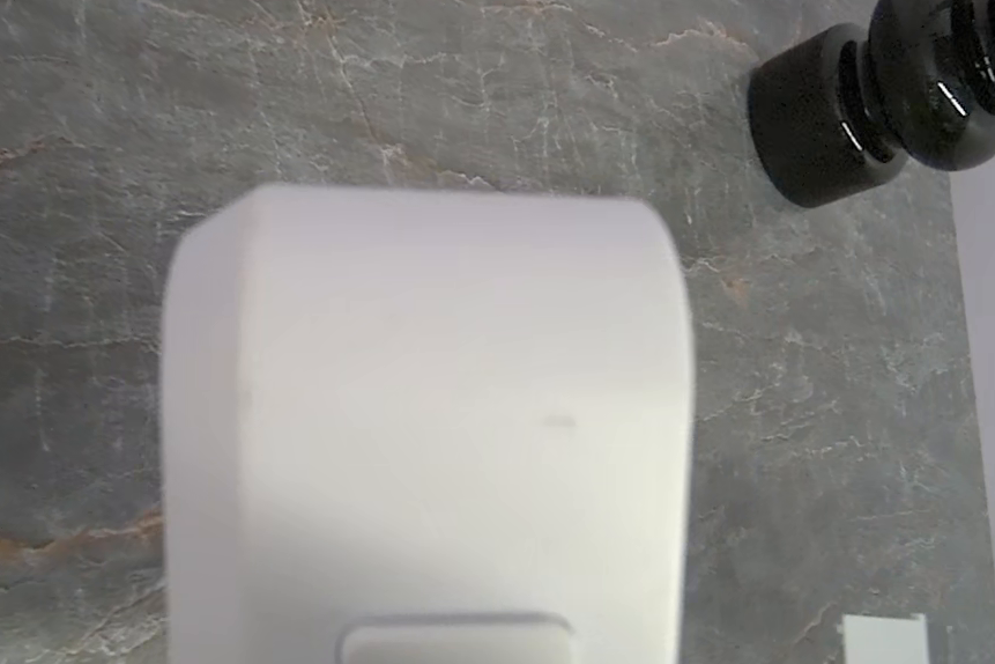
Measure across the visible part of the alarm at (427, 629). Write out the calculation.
Real size ≈ 4.0 cm
Edge pixels: (168, 629), (681, 629)
Apparent size = 681 - 168 = 513 px
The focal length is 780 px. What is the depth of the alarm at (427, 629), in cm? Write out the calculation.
Depth = focal length * real size / apparent size = 780 * 4.0 / 513 = 6.1 cm
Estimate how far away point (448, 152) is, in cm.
32.4
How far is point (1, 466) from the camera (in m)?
0.212
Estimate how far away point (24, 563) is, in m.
0.212
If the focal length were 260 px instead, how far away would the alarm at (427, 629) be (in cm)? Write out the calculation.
Depth = focal length * real size / apparent size = 260 * 4.0 / 513 = 2.0 cm
